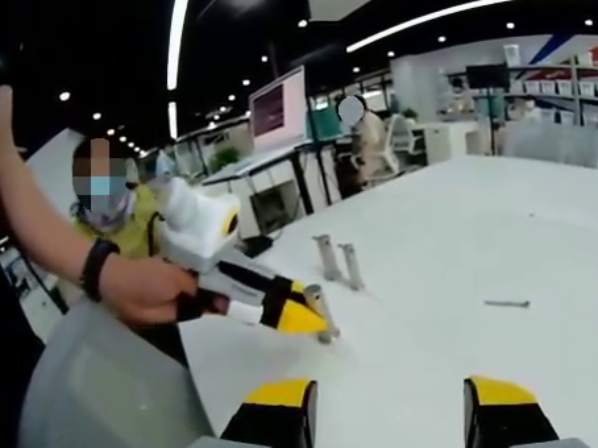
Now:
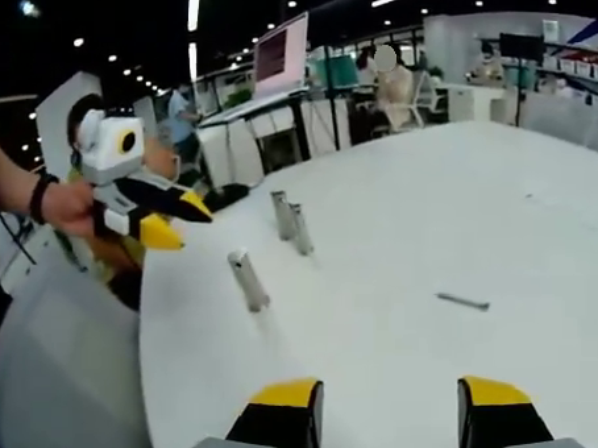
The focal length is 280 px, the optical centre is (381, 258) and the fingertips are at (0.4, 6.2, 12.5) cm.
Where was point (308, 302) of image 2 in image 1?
[377, 327]
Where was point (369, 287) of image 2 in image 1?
[426, 307]
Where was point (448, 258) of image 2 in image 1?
[483, 274]
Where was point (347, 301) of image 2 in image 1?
[411, 320]
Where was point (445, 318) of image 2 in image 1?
[494, 322]
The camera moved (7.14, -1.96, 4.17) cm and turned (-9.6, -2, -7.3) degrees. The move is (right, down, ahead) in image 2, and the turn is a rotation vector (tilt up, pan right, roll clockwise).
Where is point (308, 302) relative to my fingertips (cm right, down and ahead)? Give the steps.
Match in image 1: (377, 327)
Lens distortion: small
Without the rotation = (377, 327) rotated by (9.6, 2, 7.3) degrees = (381, 278)
Parallax in x = 381 − 308 = 73 px
Pixels from centre = 381 − 381 = 0 px
Depth = (focal length × move right − pixels from centre × move ahead) ÷ parallax = (280 × 7.14 − 0 × 4.17) ÷ 73 = (1999.2 − 0) ÷ 73 = 1999.2 ÷ 73 = 27.4 cm
Right of the camera ≈ -7.4 cm
Down from the camera ≈ 4.5 cm
Offset = (right, down, depth) − fingertips = (-7.4, 4.5, 27.4) − (0.4, 6.2, 12.5) = (-7.8, -1.7, 14.9) cm
Between the fingers? no
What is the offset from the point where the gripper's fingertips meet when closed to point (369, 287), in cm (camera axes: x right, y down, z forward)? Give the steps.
Match in image 1: (426, 307)
Lens distortion: small
Without the rotation = (426, 307) rotated by (9.6, 2, 7.3) degrees = (432, 266)
Parallax in x = 432 − 369 = 63 px
Pixels from centre = 432 − 381 = 51 px
Depth = (focal length × move right − pixels from centre × move ahead) ÷ parallax = (280 × 7.14 − 51 × 4.17) ÷ 63 = (1999.2 − 212.67) ÷ 63 = 1786.53 ÷ 63 = 28.4 cm
Right of the camera = (x − centre x) × depth ÷ focal length = (369 − 381) × 28.4 ÷ 280 = -1.2 cm
Down from the camera = (y − centre y) × depth ÷ focal length = (287 − 258) × 28.4 ÷ 280 = 2.9 cm
Offset = (right, down, depth) − fingertips = (-1.2, 2.9, 28.4) − (0.4, 6.2, 12.5) = (-1.6, -3.3, 15.9) cm
Between the fingers? no
